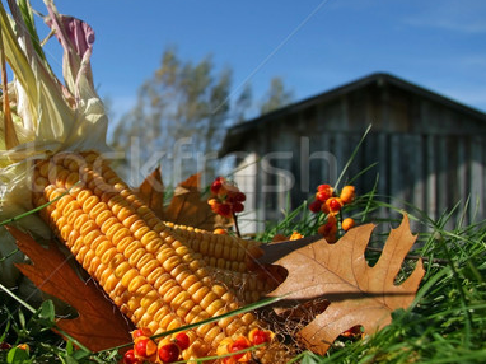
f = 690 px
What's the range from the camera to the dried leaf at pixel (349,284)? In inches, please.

The depth is 14.2 inches.

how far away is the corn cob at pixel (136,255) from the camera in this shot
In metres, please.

I'd estimate 0.400 metres.

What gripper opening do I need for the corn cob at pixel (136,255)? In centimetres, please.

The corn cob at pixel (136,255): about 5.2 centimetres.

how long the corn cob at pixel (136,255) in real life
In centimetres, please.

18.3 centimetres.

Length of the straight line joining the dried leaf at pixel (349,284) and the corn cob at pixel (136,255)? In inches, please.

4.7 inches or so.

